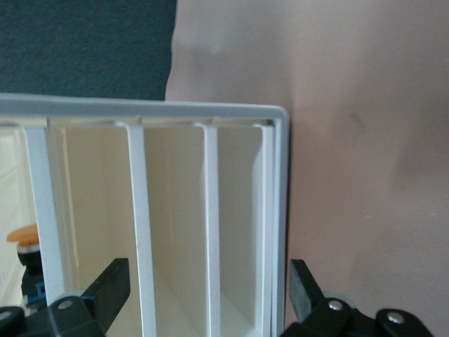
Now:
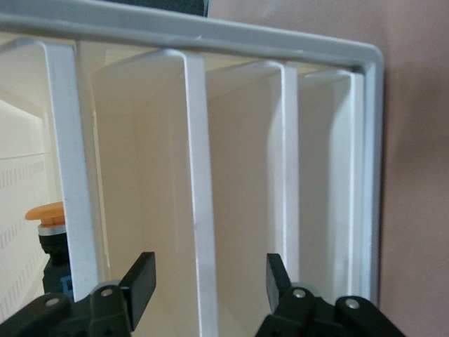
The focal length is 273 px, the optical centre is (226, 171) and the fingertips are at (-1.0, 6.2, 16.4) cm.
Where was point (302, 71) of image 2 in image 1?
[224, 125]
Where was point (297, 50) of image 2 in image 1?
[216, 116]
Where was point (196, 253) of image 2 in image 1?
[138, 265]
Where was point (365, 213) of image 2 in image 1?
[274, 228]
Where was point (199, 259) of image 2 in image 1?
[140, 269]
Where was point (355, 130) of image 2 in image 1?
[266, 167]
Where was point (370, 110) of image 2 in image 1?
[277, 153]
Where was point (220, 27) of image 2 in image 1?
[155, 107]
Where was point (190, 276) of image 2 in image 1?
[136, 280]
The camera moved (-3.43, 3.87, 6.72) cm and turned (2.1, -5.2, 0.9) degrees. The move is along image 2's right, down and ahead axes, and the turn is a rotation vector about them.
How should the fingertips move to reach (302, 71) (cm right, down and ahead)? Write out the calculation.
Match in image 1: (224, 125)
Lens distortion: small
Without the rotation = (224, 125) rotated by (-2.1, 5.2, -0.9) degrees = (248, 135)
Parallax in y = 135 - 71 = 64 px
Pixels from centre = 135 - 171 = -36 px
Depth = (focal length * move down - pixels from centre * move ahead) / parallax = (273 * 3.87 - (-36) * 6.72) / 64 = (1056.51 - (-241.92)) / 64 = 1298.43 / 64 = 20.3 cm
Right of the camera = (x - centre x) * depth / focal length = (302 - 226) * 20.3 / 273 = 5.7 cm
Down from the camera = (y - centre y) * depth / focal length = (71 - 171) * 20.3 / 273 = -7.4 cm
From the fingertips = (right, down, depth) - fingertips = (5.7, -7.4, 20.3) - (-1.0, 6.2, 16.4) = (6.7, -13.6, 3.9) cm
Between the fingers? no
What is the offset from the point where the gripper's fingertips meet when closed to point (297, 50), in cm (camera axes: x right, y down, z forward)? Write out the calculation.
Match in image 1: (216, 116)
Lens distortion: small
Without the rotation = (216, 116) rotated by (-2.1, 5.2, -0.9) degrees = (240, 126)
Parallax in y = 126 - 50 = 76 px
Pixels from centre = 126 - 171 = -45 px
Depth = (focal length * move down - pixels from centre * move ahead) / parallax = (273 * 3.87 - (-45) * 6.72) / 76 = (1056.51 - (-302.4)) / 76 = 1358.91 / 76 = 17.9 cm
Right of the camera = (x - centre x) * depth / focal length = (297 - 226) * 17.9 / 273 = 4.7 cm
Down from the camera = (y - centre y) * depth / focal length = (50 - 171) * 17.9 / 273 = -7.9 cm
From the fingertips = (right, down, depth) - fingertips = (4.7, -7.9, 17.9) - (-1.0, 6.2, 16.4) = (5.7, -14.1, 1.5) cm
Between the fingers? no
